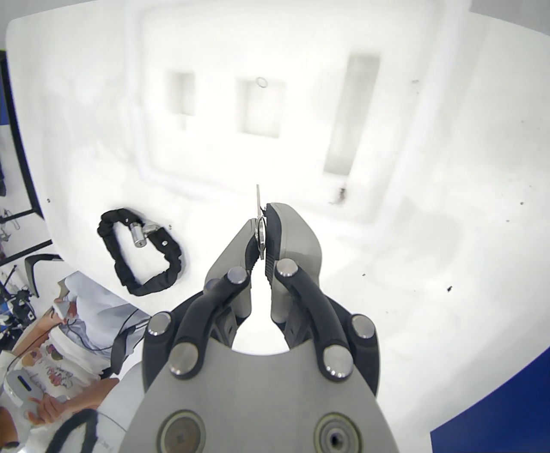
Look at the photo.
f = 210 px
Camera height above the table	232 millimeters
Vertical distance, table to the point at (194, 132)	34 millimeters
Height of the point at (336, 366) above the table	194 millimeters
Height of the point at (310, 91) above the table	32 millimeters
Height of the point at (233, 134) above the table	33 millimeters
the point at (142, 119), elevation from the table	39 millimeters
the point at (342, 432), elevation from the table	206 millimeters
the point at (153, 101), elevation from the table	36 millimeters
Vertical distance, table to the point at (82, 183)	0 millimeters
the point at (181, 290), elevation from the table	0 millimeters
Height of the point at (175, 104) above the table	33 millimeters
